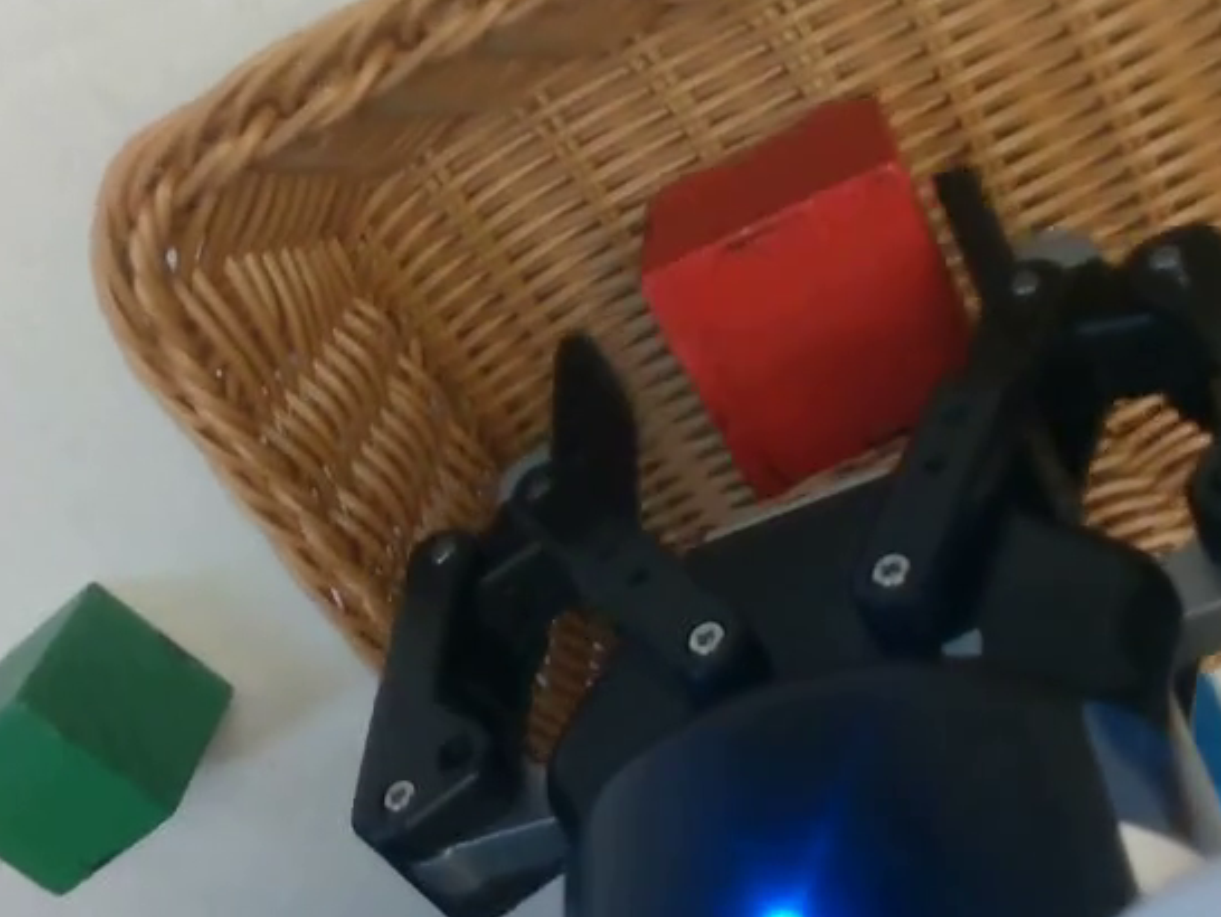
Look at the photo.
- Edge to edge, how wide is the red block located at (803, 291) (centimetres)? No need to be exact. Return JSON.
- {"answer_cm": 5}
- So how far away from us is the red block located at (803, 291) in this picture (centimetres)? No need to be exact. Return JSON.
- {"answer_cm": 24}
